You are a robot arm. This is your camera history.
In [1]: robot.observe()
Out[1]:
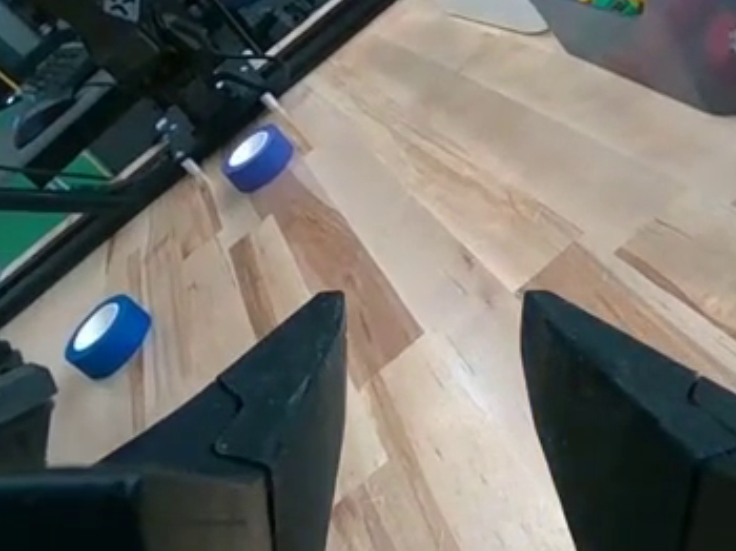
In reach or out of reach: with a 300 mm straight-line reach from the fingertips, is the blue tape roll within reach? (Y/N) N
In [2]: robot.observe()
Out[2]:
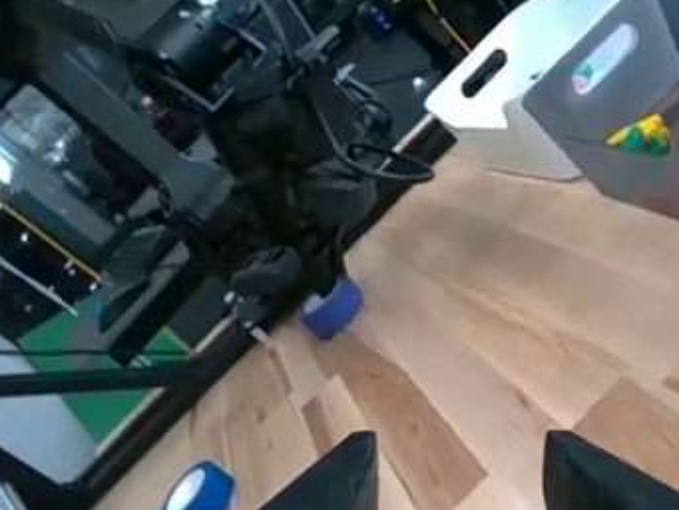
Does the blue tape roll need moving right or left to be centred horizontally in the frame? right
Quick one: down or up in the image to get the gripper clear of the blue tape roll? up
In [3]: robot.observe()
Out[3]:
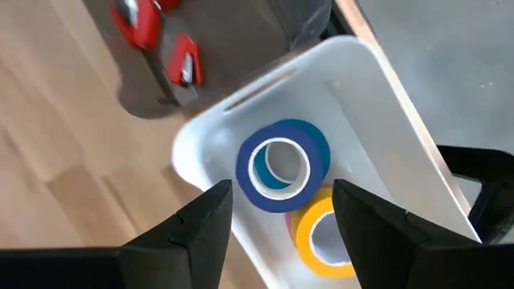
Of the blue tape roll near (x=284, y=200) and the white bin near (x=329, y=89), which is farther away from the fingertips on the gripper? white bin
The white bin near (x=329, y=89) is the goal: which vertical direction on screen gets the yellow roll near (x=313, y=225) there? up
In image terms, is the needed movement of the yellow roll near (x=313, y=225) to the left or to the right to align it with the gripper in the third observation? left
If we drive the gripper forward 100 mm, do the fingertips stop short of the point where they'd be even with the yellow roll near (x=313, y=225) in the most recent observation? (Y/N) N
